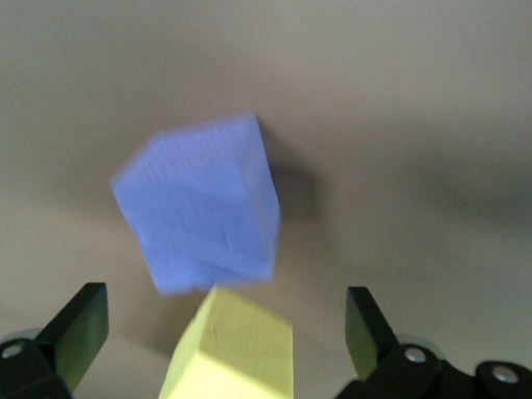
Prompt: In the image, to point at the bumpy foam light blue cube at pixel 198,198, up or down for the end effector?
Response: up

Prompt: Could you tell me how far to the left or right the bumpy foam light blue cube at pixel 198,198 is from the fingers?
Response: left: 0.013 m

Prompt: In gripper-forward terms, how far away is the bumpy foam light blue cube at pixel 198,198 from the tips?
Response: 0.010 m

Prompt: Moving forward 0.08 m along where it's aimed, does the hand stay short of the yellow block at pixel 234,352?
Response: no

